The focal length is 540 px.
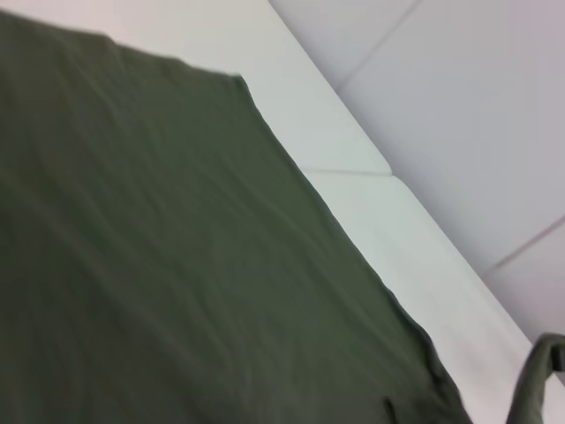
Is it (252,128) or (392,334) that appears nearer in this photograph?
(392,334)

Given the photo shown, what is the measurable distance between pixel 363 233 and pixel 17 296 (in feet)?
1.35

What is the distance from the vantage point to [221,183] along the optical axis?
487mm

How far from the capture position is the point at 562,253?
0.77 meters

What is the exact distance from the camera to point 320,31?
3.145 feet

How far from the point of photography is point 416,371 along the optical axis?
0.49 m

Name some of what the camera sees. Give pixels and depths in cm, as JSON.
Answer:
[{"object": "pale desk", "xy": [352, 202], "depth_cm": 66.3}]

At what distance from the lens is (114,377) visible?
0.29 metres

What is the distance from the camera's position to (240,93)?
25.10 inches

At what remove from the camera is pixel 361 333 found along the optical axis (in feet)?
1.56

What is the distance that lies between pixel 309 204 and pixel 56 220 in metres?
0.29

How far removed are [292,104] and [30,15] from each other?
364 mm

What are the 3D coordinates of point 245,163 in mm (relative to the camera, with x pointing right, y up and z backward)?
(-31, 52, -536)

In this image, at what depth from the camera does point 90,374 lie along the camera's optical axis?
28.4cm

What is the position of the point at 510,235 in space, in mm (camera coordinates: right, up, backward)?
(348, -29, -808)

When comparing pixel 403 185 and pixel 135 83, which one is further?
pixel 403 185

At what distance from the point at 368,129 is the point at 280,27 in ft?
0.77

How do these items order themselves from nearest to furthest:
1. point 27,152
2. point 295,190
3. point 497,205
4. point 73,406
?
point 73,406, point 27,152, point 295,190, point 497,205
